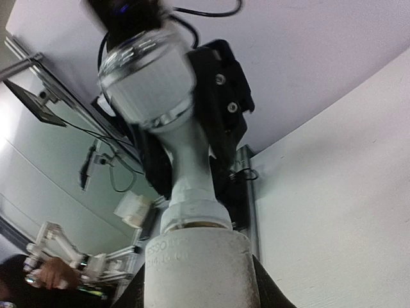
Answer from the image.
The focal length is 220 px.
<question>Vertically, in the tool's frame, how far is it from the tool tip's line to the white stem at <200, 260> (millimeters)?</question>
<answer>35mm up.</answer>
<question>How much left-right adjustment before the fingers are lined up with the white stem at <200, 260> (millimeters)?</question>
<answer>2mm left.</answer>
